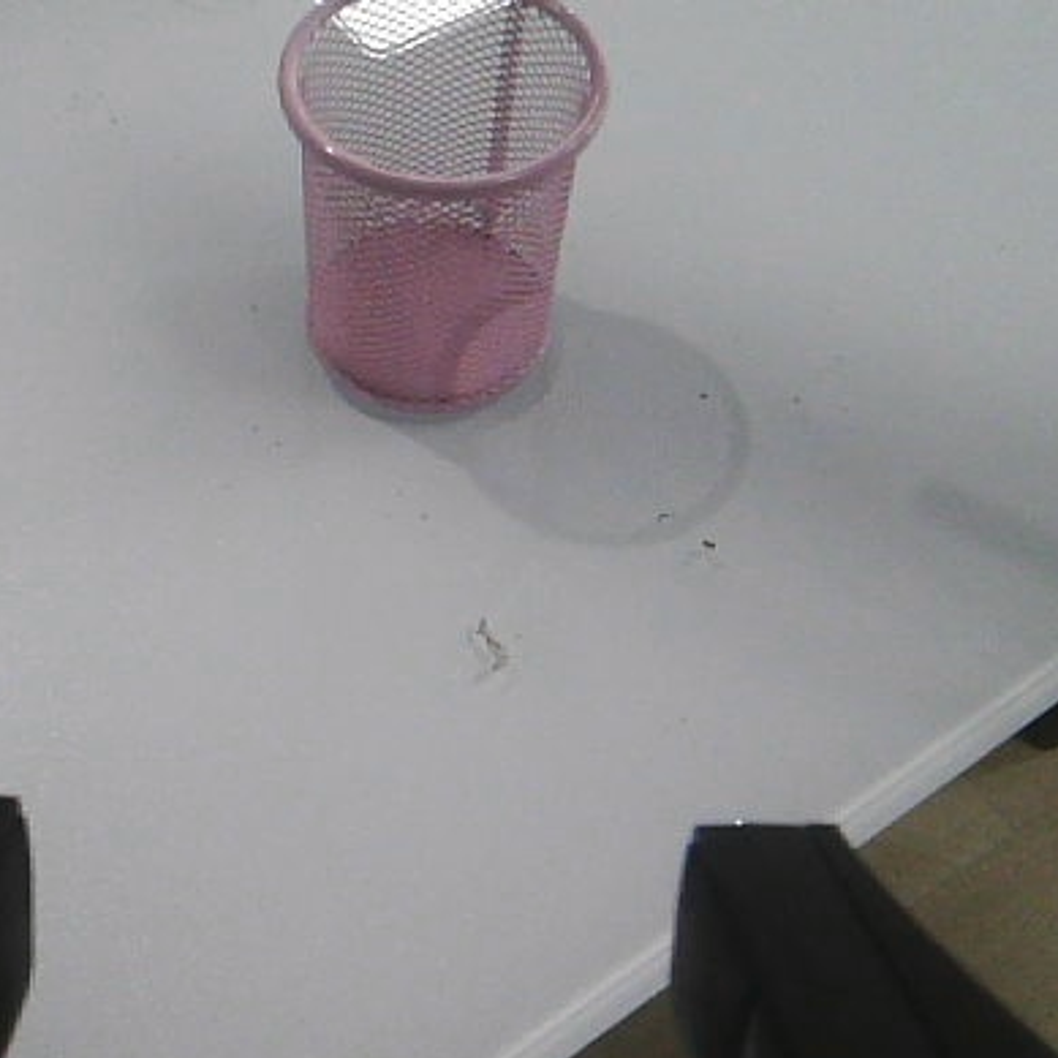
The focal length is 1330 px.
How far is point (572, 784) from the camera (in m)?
0.36
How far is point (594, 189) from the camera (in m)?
0.47
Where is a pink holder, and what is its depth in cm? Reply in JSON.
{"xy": [444, 115], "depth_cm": 40.5}
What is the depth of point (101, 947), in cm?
34.4
